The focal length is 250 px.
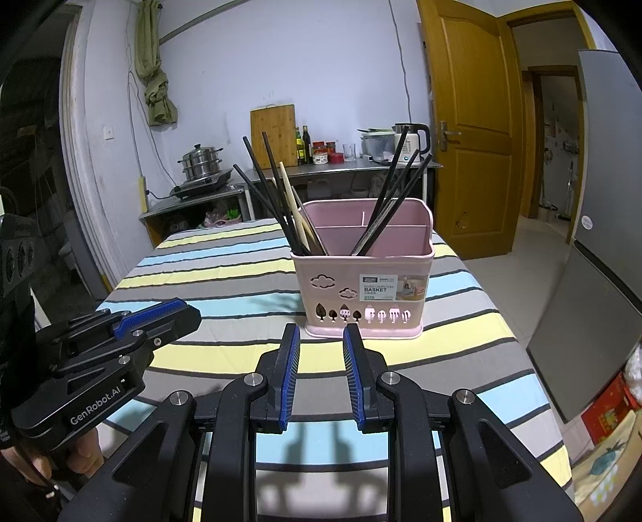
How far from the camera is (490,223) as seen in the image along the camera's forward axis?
1.499 meters

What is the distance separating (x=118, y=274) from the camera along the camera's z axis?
111.2 cm

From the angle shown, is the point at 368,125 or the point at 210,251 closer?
the point at 210,251

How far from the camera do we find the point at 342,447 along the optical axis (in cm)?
17.4

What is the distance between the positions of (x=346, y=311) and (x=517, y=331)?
1.336 meters

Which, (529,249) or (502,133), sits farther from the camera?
(529,249)

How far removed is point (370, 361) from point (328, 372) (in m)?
0.174

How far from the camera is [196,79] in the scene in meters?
1.229

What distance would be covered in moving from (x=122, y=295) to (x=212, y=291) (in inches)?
10.04

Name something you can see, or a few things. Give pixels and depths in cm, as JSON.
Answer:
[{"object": "striped tablecloth", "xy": [225, 277], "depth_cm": 44.1}]

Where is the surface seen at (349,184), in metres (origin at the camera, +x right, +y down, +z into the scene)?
(0.212, -0.587, 1.640)

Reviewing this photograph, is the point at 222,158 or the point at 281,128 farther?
the point at 222,158

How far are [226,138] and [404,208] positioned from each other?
1.668 metres

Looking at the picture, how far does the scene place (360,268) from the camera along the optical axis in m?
0.239

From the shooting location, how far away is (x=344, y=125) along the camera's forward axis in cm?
148.4

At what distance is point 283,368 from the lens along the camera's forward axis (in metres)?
0.087

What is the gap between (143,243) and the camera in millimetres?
1299

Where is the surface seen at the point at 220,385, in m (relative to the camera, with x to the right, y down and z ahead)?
(-0.111, 0.132, 0.243)
